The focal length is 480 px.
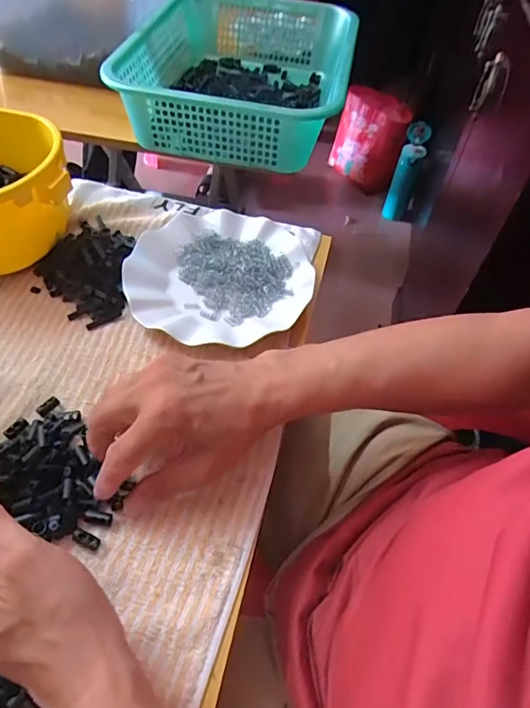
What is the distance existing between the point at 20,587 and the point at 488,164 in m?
1.457

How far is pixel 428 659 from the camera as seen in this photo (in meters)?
0.252

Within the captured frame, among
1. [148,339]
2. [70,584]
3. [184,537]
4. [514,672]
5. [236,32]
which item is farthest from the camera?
[236,32]

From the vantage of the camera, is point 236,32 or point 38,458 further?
point 236,32

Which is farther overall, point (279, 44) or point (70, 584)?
point (279, 44)

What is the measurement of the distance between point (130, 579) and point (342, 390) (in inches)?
7.64

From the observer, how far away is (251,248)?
0.507 meters

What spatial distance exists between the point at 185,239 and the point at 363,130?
113.2 cm

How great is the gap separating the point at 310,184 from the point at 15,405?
1286 mm

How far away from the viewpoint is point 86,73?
2.311 feet

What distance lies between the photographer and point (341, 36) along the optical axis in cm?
76.8

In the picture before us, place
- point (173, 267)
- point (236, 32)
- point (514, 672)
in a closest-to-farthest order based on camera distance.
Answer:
point (514, 672) < point (173, 267) < point (236, 32)

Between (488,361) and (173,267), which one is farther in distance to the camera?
(173,267)

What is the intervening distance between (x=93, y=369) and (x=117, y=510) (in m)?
0.130

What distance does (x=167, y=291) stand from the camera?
0.479 metres

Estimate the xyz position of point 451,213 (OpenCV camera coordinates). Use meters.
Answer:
(0.554, -0.419, 1.450)

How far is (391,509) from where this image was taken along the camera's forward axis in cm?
38.2

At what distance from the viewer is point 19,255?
0.452 m

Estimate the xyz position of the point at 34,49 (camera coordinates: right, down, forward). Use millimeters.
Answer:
(-399, -527, 802)

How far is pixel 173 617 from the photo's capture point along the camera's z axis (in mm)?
315

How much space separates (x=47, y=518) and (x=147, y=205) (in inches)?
14.51

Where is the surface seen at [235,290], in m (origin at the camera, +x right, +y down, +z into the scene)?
(-0.030, -0.063, 0.479)

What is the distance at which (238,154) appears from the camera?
0.618 m
